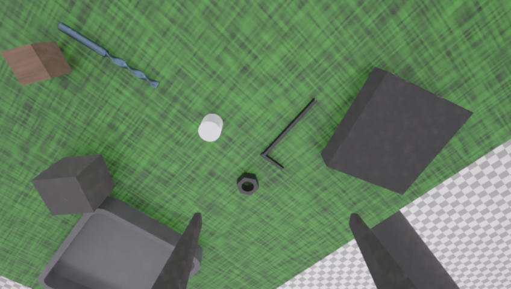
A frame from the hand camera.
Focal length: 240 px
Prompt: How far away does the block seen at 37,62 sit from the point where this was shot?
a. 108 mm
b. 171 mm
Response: b. 171 mm

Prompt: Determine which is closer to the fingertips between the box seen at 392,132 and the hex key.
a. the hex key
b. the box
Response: a. the hex key

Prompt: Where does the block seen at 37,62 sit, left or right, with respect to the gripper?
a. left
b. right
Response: a. left

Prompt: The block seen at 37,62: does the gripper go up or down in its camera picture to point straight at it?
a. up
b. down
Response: a. up

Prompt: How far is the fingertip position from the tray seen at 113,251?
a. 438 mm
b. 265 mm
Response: b. 265 mm

